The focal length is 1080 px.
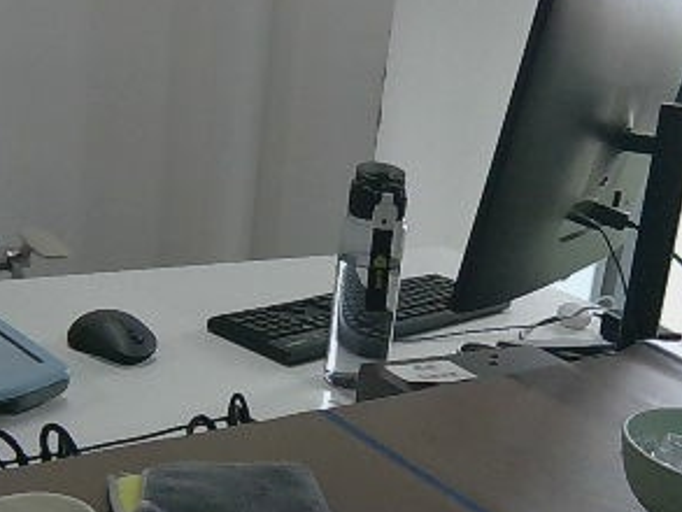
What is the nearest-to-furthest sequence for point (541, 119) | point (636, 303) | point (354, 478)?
point (354, 478) < point (541, 119) < point (636, 303)

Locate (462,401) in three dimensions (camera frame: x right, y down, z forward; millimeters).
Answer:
(99, 119, 874)

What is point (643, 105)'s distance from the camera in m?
1.207

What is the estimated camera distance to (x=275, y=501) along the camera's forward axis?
639 millimetres

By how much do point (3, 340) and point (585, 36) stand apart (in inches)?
25.14

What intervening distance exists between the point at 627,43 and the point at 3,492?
0.760 m

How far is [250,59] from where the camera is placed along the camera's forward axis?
8.756 feet

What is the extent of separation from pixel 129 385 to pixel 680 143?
2.019ft

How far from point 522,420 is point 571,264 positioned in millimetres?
388

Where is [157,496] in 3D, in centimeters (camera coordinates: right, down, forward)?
(-10.7, 14.0, 62.4)

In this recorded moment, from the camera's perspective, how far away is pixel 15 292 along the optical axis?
1.349m

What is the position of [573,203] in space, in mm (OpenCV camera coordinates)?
(242, -54, 1129)

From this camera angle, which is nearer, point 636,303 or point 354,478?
point 354,478

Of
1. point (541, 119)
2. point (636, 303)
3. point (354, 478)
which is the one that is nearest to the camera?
point (354, 478)

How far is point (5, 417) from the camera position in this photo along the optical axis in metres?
0.981

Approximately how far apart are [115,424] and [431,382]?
11.68 inches

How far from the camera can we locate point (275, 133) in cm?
269.4

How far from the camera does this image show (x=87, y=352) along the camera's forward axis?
1177 millimetres

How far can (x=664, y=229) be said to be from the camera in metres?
1.138

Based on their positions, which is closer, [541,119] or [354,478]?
[354,478]

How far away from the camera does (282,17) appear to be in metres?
2.643

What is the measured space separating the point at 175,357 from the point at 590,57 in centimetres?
53.6
